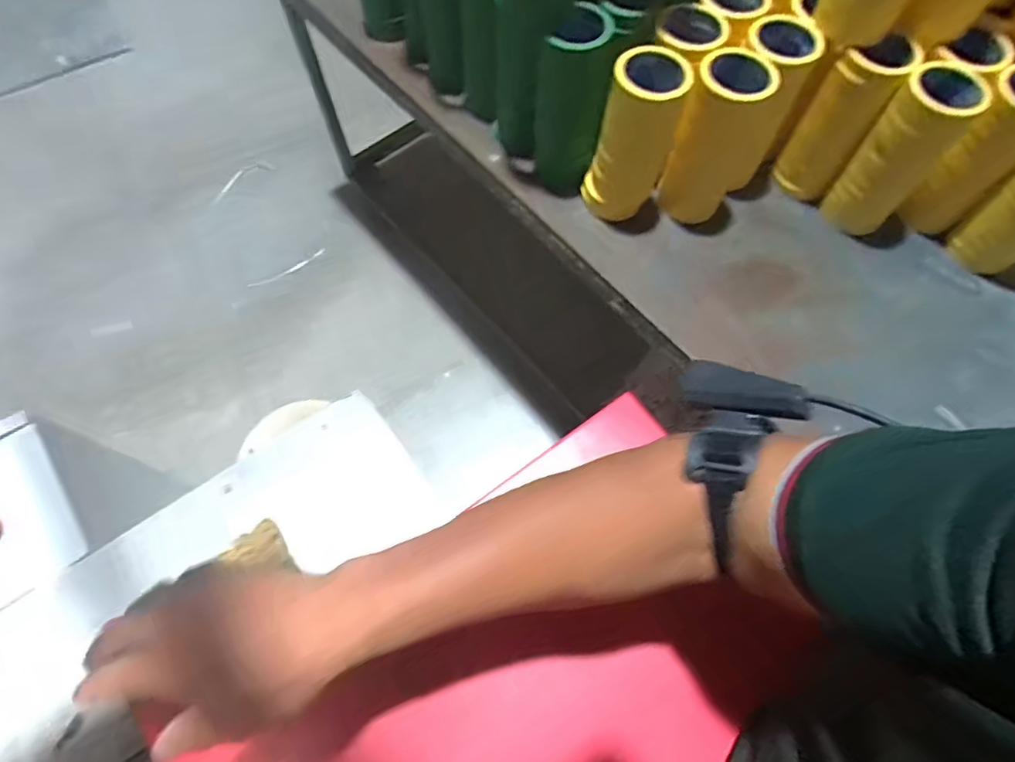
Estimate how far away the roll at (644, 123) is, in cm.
82.3
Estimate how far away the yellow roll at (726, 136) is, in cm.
84.7
